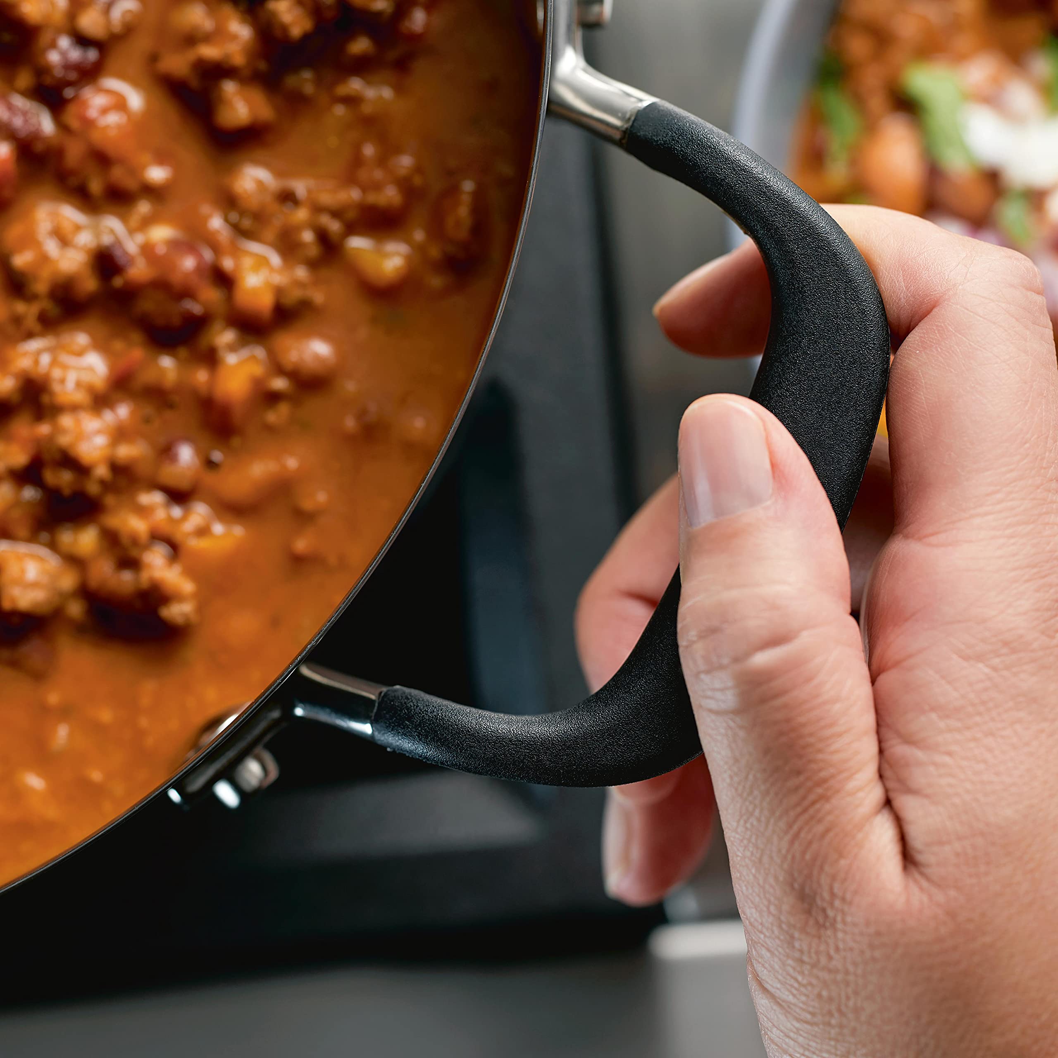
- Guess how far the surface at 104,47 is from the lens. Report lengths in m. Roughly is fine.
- It's about 0.27 m away.
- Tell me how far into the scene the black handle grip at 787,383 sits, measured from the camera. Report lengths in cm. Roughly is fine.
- The depth is 22 cm.
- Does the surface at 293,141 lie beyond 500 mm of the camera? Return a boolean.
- False
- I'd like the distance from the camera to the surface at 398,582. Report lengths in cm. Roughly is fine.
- I'd say 31 cm.
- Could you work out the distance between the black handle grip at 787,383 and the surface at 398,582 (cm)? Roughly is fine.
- That's roughly 11 cm.
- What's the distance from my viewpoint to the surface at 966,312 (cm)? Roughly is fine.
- The camera is 23 cm from the surface at 966,312.
